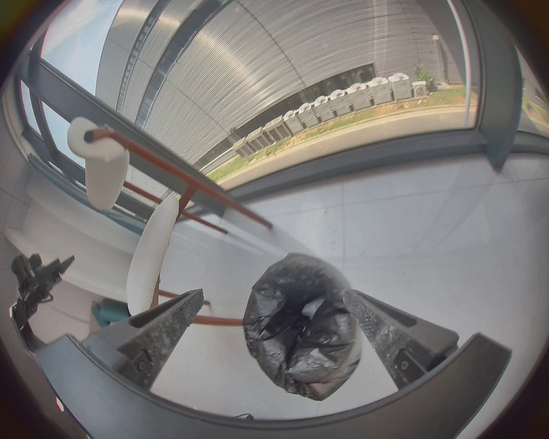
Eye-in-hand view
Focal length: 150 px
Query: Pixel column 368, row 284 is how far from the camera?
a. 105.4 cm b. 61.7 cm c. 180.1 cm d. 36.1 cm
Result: d
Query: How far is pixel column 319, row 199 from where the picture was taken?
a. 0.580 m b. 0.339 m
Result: a
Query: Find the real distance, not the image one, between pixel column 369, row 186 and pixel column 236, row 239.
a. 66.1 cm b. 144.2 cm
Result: a
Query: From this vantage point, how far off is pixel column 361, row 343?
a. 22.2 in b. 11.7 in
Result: b
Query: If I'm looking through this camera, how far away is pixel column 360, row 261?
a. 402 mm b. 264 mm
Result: a
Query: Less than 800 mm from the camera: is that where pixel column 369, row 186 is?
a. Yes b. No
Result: a
